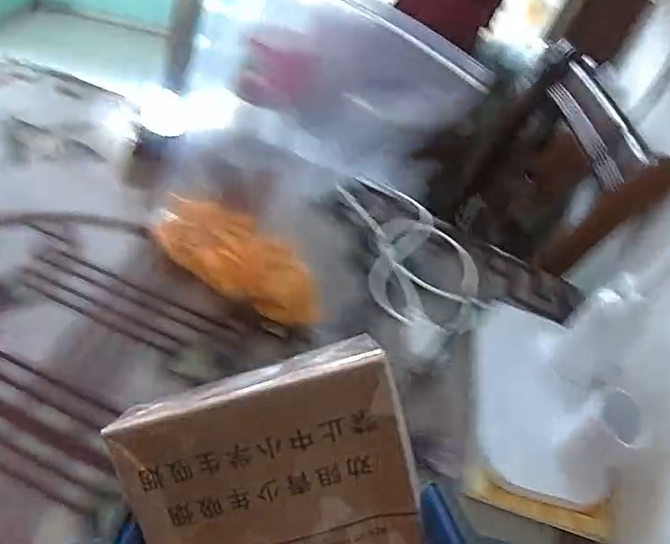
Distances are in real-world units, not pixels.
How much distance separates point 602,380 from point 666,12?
23.47 inches

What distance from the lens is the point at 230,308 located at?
442 millimetres

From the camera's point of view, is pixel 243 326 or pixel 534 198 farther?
pixel 534 198

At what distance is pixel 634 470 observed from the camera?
41.1 centimetres

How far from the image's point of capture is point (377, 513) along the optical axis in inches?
3.59

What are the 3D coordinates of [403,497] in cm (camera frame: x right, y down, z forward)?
(1.3, 4.0, 9.3)

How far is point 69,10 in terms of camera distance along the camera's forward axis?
2.443 m

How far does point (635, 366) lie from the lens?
47.6cm

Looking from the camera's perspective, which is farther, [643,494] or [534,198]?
[534,198]

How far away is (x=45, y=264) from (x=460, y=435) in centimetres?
37.0

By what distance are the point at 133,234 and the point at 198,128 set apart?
11.1 cm

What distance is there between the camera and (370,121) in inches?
14.54

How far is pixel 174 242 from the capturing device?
44.3 centimetres

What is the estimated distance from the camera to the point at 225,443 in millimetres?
87

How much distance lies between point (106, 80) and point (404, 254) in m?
1.938

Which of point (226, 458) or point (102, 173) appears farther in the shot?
point (102, 173)

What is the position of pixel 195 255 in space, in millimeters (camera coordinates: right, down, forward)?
(-112, -14, 434)

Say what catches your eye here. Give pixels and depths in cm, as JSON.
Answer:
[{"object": "brown cigarette box", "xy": [294, 534], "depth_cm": 8.8}]
